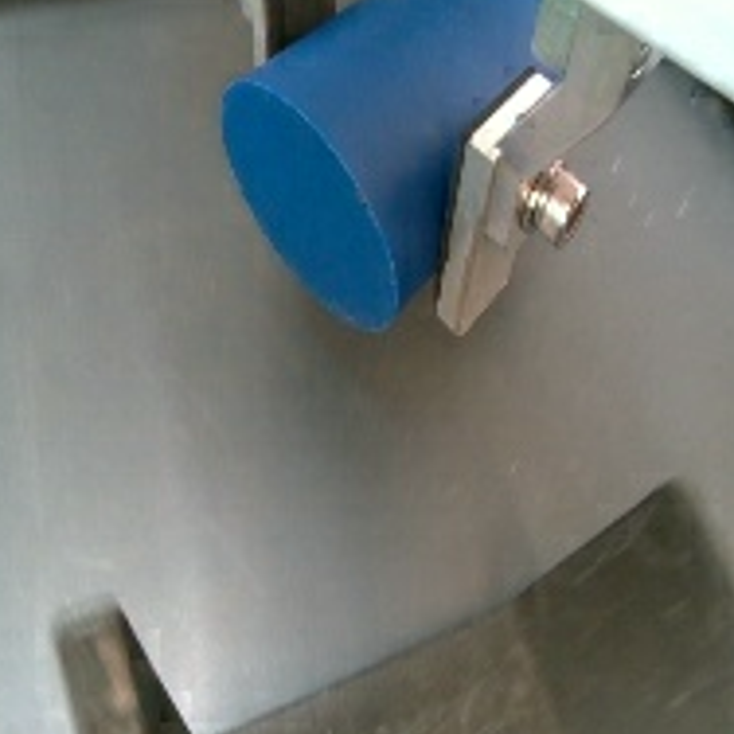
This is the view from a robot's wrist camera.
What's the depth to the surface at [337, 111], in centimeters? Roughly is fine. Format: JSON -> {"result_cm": 12}
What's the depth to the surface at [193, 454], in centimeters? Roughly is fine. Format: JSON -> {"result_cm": 15}
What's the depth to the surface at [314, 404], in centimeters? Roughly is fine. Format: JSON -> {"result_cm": 16}
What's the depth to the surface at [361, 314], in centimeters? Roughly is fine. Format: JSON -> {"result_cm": 14}
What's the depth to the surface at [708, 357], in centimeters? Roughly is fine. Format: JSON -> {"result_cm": 18}
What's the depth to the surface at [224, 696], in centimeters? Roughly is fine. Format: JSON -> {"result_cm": 13}
